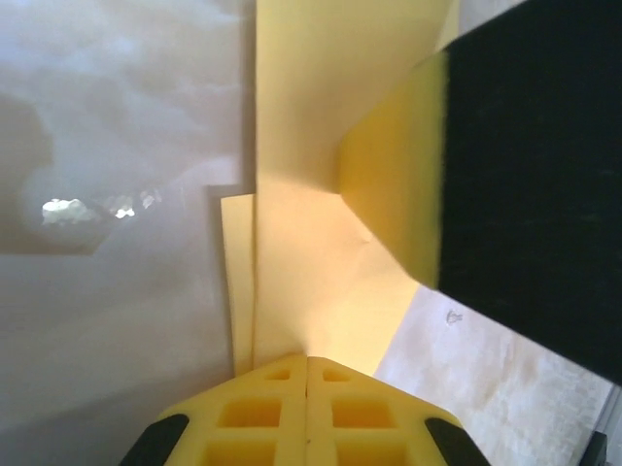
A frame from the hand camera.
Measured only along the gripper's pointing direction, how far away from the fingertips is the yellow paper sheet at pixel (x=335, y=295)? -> Around 1.8 centimetres to go.
